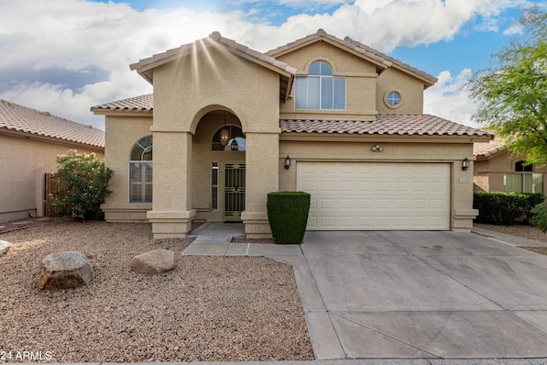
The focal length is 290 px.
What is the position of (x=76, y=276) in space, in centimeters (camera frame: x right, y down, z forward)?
(-336, 160, 511)

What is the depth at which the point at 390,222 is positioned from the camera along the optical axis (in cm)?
1036

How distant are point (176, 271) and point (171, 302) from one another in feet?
4.53

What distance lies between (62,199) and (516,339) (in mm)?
14002

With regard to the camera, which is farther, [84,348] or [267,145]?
[267,145]

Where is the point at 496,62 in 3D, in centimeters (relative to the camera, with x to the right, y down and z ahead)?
(1009, -542, 1291)

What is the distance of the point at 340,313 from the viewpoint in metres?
4.48

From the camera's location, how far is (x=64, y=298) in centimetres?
482

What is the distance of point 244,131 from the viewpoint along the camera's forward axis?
29.7 feet

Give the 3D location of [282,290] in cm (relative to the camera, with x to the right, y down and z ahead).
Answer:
(17, 193, 529)

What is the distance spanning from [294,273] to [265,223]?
3.15 m

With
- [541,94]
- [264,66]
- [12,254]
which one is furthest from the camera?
[541,94]

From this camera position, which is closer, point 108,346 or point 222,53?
point 108,346

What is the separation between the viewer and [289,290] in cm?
529

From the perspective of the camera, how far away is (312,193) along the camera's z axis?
33.2 ft

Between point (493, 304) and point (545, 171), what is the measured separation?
15451 millimetres

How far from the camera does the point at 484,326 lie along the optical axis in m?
4.10

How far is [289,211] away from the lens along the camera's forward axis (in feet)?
27.3

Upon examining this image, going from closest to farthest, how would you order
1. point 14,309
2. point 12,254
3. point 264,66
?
point 14,309 < point 12,254 < point 264,66

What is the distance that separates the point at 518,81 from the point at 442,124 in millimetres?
4463

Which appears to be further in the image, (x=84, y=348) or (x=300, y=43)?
(x=300, y=43)

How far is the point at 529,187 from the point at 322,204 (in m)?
13.1

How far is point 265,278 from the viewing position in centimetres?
585
